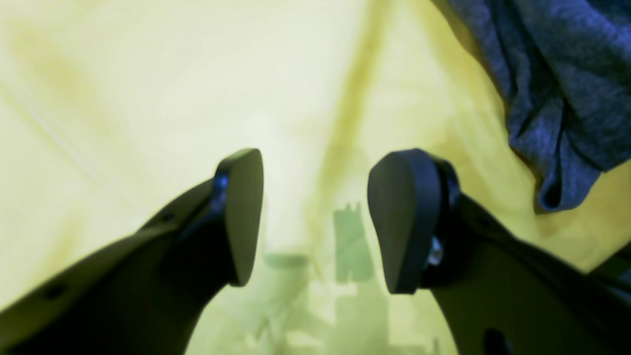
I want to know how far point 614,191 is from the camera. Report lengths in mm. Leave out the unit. 185
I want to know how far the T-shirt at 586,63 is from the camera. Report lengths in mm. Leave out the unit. 148
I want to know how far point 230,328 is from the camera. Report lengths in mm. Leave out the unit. 196
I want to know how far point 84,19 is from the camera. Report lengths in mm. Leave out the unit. 180
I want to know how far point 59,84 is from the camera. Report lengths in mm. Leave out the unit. 183
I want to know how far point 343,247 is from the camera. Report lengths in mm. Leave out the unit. 190
